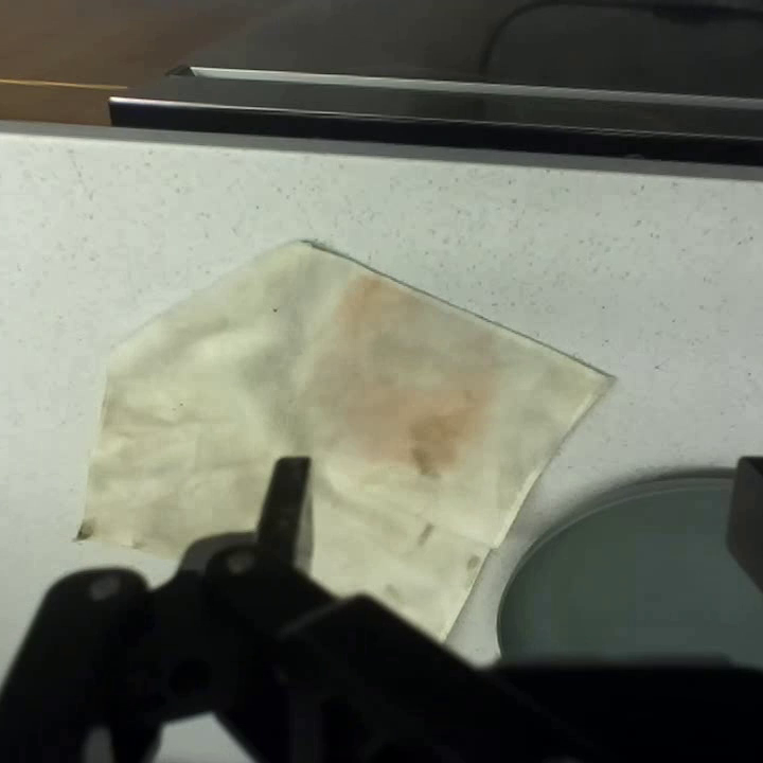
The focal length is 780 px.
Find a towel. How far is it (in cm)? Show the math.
Location: (343, 372)
Endpoints: (109, 368), (534, 483)
Span in the image = √((534 − 109)² + (483 − 368)²) = 440 px
Physical span ≈ 28.8 cm
Depth = focal length × physical span ÷ span in the image = 780 × 28.8 ÷ 440 = 51.1 cm
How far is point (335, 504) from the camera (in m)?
0.545
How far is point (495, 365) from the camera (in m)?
0.464
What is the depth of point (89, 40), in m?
0.758
